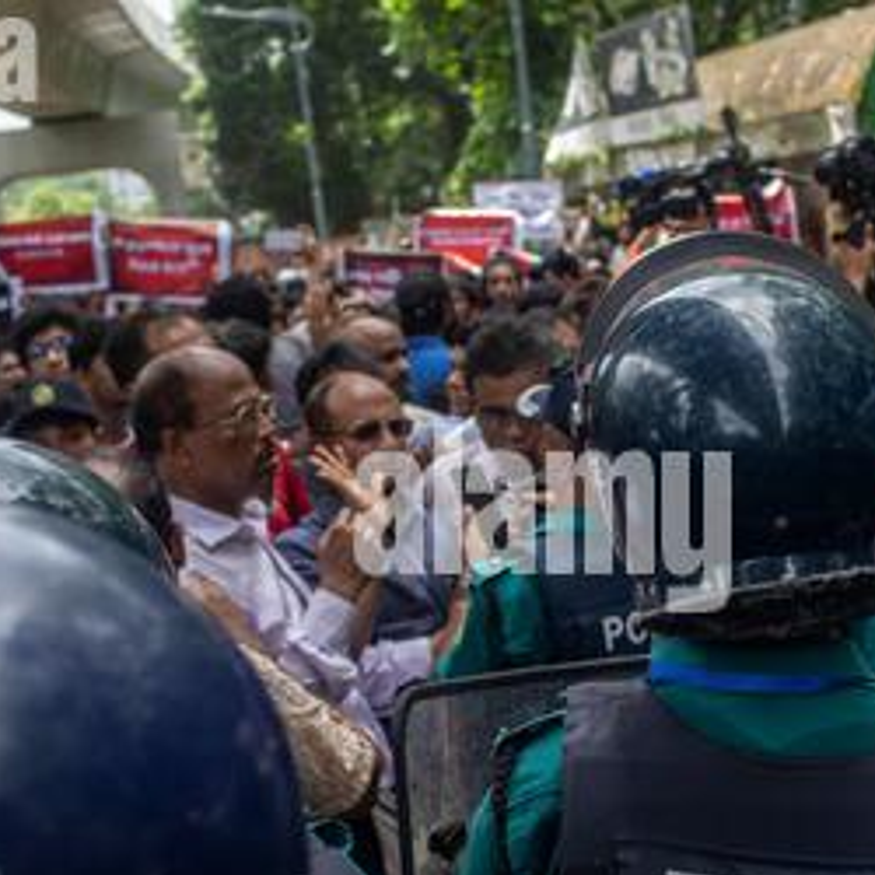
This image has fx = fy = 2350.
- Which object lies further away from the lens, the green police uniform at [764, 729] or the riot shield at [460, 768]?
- the riot shield
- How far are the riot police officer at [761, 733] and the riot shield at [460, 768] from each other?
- 0.57 m
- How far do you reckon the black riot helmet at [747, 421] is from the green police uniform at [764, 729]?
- 0.24 m
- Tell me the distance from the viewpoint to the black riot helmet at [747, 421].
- 1.84 m
